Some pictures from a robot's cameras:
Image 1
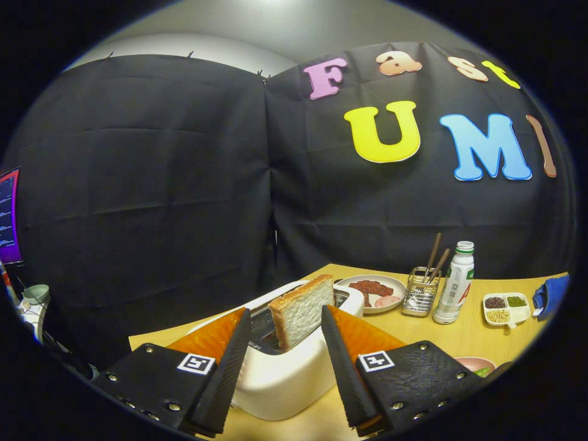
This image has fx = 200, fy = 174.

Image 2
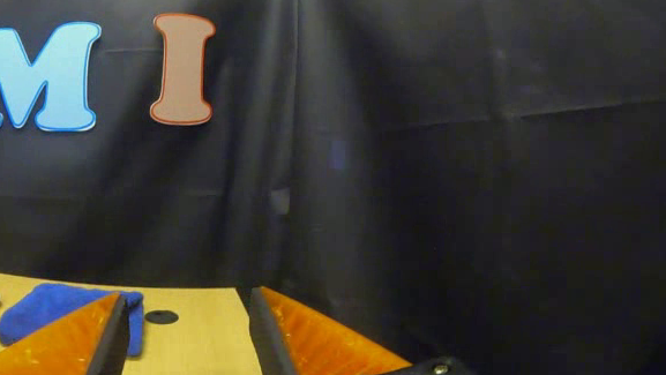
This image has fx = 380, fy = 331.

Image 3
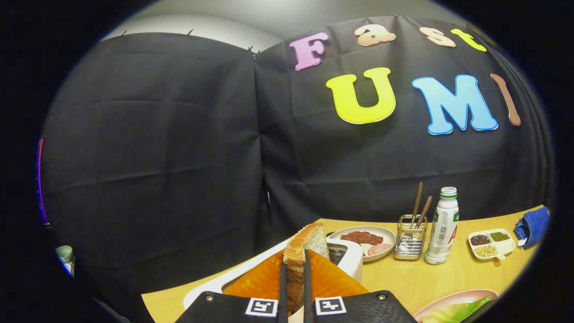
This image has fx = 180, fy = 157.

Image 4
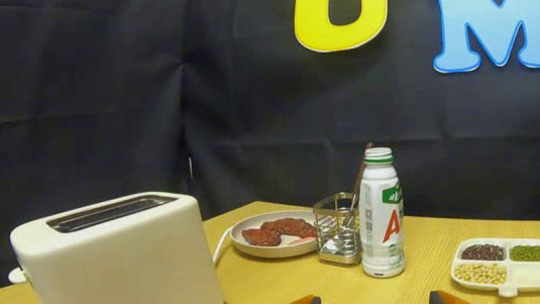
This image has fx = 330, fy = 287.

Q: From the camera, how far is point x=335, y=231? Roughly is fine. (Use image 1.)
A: Approx. 86 cm.
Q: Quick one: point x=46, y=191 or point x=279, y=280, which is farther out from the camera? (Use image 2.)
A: Point x=279, y=280.
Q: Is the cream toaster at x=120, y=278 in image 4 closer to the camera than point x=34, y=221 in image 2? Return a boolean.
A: True
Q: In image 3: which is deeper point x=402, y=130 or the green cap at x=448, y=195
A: Point x=402, y=130.
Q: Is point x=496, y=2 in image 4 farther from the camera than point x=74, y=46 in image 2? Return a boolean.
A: False
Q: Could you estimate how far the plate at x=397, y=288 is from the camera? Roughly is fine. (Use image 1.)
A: Approx. 49 cm.
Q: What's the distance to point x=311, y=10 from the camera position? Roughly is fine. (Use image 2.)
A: Approx. 87 cm.
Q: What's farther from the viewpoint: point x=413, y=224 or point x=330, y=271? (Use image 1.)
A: Point x=330, y=271.
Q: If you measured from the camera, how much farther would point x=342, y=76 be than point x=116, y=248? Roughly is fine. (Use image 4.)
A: Approx. 54 cm.
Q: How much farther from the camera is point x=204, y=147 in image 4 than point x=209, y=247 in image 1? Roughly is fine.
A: 36 cm.
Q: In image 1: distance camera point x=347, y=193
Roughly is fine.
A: Approx. 81 cm.
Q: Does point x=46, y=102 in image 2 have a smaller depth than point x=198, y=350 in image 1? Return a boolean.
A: False
